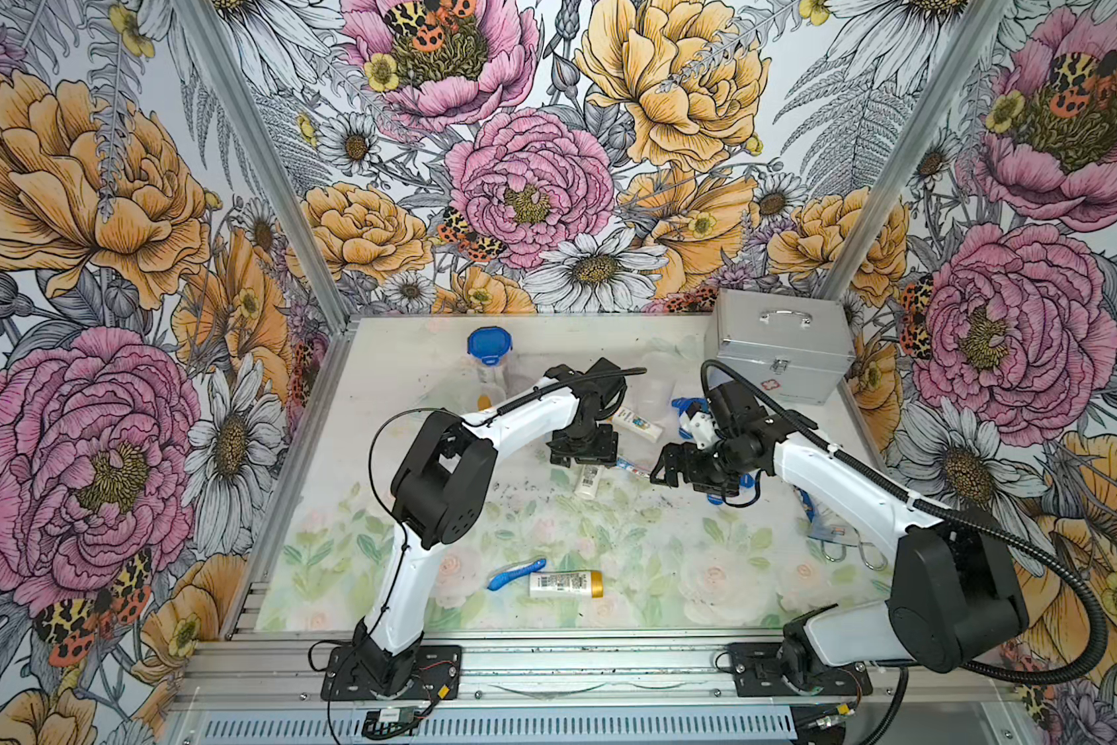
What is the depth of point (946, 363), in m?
0.869
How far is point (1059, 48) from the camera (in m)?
0.674
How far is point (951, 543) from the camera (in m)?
0.476
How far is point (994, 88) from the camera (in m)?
0.773
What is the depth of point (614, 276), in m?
1.187
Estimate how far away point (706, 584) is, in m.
0.838
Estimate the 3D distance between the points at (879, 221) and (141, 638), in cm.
144.0
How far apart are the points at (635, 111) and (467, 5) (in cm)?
32.3
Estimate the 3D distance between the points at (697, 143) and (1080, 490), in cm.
77.2
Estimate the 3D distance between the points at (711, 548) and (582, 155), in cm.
76.0
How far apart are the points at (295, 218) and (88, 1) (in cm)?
44.8
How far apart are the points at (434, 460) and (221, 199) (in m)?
0.622
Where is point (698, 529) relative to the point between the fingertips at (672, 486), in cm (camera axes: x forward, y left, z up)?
4.2, -5.6, -8.7
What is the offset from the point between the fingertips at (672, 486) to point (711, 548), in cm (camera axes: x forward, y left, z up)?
1.6, -7.1, -11.1
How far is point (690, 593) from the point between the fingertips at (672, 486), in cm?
17.2
